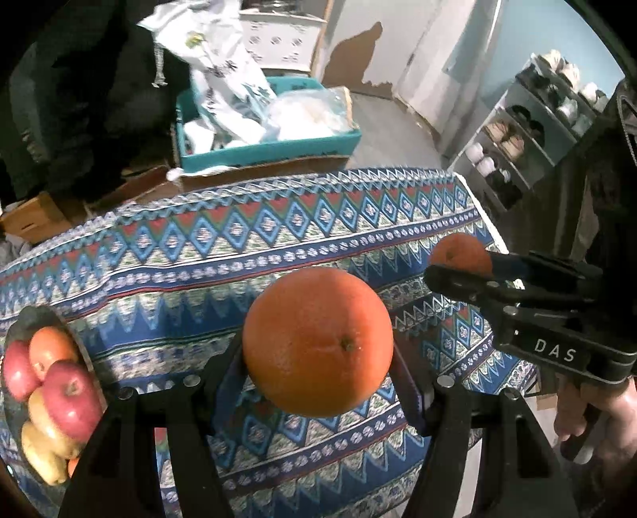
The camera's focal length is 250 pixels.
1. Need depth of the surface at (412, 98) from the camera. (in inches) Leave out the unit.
52.2
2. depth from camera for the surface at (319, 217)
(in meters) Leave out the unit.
0.289
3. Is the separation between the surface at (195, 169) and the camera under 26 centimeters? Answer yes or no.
no
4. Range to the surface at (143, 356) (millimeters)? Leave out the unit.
165
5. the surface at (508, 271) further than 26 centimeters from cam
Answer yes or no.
no
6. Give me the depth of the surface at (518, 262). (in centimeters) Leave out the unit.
13.3
